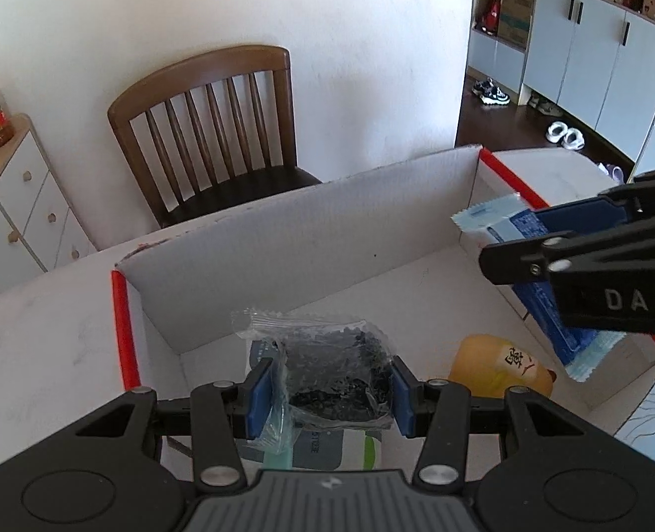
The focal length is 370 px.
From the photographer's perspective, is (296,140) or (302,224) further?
(296,140)

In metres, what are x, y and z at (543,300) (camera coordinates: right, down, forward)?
(0.092, 0.014, 0.139)

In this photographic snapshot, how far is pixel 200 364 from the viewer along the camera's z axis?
274 millimetres

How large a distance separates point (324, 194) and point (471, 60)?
2940mm

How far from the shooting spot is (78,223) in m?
0.91

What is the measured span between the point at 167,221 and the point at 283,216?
2.556ft

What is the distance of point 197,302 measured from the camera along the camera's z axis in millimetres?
251

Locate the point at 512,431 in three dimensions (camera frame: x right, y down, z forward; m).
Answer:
(0.042, 0.038, 0.072)

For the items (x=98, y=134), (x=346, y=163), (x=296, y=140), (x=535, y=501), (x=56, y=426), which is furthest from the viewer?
(x=346, y=163)

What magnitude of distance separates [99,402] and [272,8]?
2.958 ft

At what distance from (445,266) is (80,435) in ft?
1.02

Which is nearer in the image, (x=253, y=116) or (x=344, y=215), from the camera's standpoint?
(x=344, y=215)

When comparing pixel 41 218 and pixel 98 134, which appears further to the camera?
pixel 98 134

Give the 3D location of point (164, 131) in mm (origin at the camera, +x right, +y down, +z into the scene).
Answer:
(-400, -334, 816)

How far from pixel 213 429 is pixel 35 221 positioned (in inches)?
34.94

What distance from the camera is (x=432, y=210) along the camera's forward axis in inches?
11.52

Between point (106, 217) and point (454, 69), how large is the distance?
1.19m

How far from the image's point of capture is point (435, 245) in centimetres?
33.0

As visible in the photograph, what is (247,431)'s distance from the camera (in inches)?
3.82

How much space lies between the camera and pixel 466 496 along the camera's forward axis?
0.05 m

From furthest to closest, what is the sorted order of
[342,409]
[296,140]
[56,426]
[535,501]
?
[296,140] > [56,426] > [342,409] > [535,501]

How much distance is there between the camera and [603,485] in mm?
44

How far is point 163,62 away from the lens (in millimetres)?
754
